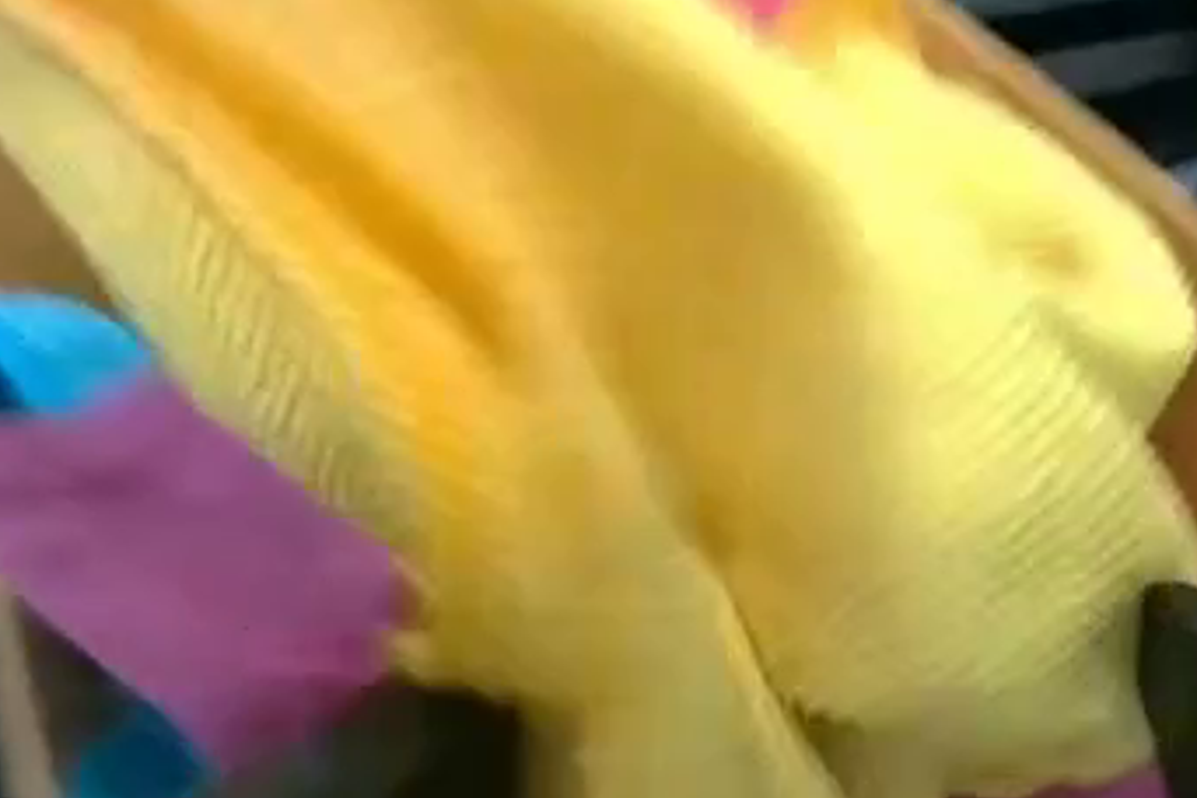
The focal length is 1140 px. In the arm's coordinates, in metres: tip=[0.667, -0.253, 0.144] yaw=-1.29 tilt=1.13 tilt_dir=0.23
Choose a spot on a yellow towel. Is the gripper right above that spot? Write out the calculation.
Yellow towel: at (687, 386)
Where the gripper would land: (867, 628)
Error right in the picture ≈ -0.019 m
Error up in the picture ≈ 0.004 m
Picture right, in the arm's axes = (cos(yaw), sin(yaw)) = (cos(-1.29), sin(-1.29)) = (0.277, -0.961)
Picture up, in the arm's axes = (-sin(yaw), cos(yaw)) = (0.961, 0.277)
Move = error right · picture right + error up · picture up = -0.019 · (0.277, -0.961) + 0.004 · (0.961, 0.277) = (-0.001, 0.019) m
Goal = tip + move = (0.667, -0.253) + (-0.001, 0.019) = (0.666, -0.234) m
Length of the move = √((-0.001)² + 0.019²) = 0.019 m
Lined up (within 0.02 m)? 0.019 < 0.02, so yes
